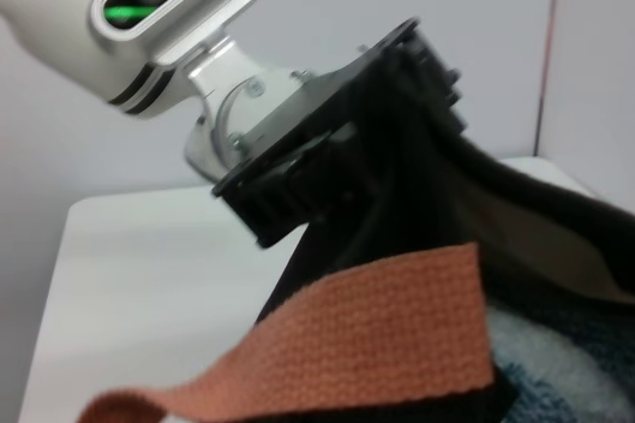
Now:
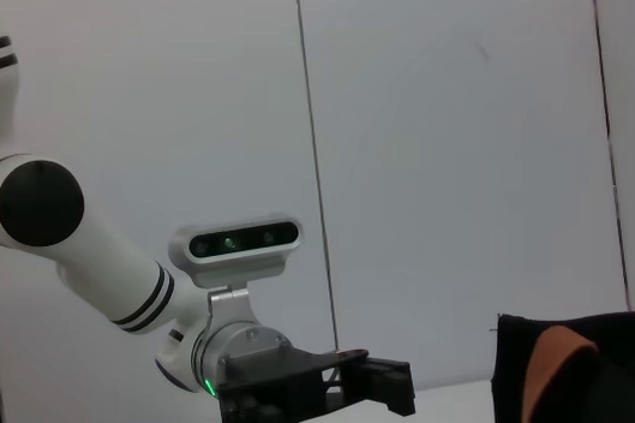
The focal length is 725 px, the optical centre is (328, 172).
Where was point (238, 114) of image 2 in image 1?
out of view
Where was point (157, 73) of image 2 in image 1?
out of view
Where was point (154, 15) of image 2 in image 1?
out of view
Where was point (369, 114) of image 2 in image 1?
out of view
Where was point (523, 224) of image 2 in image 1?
[447, 12]
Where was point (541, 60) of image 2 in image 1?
out of view
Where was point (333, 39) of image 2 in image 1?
out of view
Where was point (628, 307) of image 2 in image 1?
[539, 105]
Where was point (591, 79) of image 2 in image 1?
out of view
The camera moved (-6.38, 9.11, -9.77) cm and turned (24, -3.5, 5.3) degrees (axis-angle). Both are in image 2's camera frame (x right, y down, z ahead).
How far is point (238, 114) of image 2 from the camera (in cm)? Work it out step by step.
In image 1: out of view, so can't triangulate
Depth by eye ≈ 87.5 cm
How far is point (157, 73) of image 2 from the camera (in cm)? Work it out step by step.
In image 1: out of view, so can't triangulate
Depth by eye ≈ 85.7 cm
